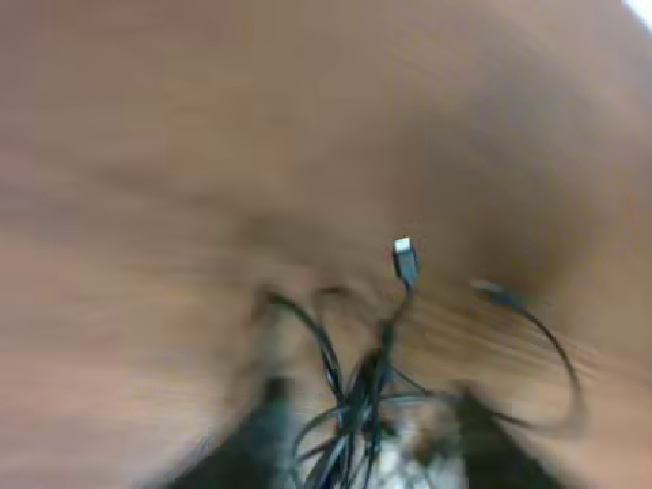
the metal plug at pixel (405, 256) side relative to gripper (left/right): Right.
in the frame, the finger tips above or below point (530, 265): Below.
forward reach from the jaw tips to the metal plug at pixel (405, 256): 8 in.
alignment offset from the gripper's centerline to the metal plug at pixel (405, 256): 1 in right, then 3 in down.
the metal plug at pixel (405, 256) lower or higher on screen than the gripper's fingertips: Higher.
